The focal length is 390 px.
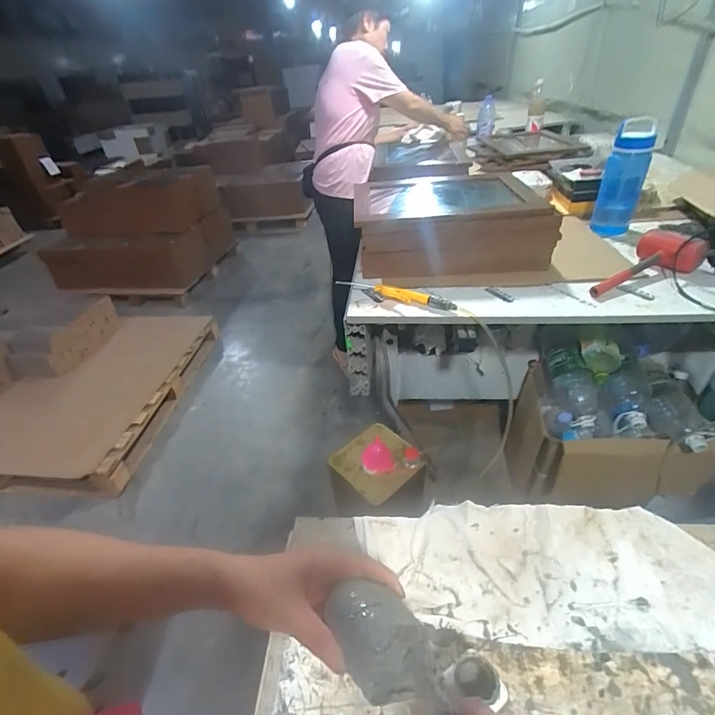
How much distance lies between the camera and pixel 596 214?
1177 millimetres

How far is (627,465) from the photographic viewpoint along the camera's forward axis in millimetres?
1087

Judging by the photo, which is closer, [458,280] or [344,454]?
[458,280]

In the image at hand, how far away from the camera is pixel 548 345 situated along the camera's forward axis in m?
1.219

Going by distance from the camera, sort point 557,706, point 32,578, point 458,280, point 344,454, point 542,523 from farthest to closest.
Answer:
point 344,454 → point 458,280 → point 542,523 → point 557,706 → point 32,578

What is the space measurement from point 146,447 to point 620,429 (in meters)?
1.887

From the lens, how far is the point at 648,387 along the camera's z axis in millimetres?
1083

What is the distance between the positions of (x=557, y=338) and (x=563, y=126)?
1.824 meters

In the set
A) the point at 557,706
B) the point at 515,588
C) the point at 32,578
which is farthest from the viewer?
the point at 515,588

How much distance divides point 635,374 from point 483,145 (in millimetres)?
1356

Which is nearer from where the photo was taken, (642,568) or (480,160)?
(642,568)

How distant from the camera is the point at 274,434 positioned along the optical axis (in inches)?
70.98

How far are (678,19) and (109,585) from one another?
2250 mm

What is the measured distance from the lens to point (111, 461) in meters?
1.594

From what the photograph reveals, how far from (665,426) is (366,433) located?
2.838 feet

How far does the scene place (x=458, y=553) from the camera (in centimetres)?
43.1

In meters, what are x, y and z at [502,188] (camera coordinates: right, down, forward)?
(0.412, -0.481, 1.125)

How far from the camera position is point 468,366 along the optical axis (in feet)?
4.345

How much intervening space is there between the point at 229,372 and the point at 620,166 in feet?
6.549

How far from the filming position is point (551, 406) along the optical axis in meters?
1.244

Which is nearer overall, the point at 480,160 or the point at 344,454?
the point at 344,454

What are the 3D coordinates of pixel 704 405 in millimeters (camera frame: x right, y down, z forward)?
(851, 117, 969)

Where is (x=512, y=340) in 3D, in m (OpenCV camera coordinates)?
(0.493, -0.053, 1.254)
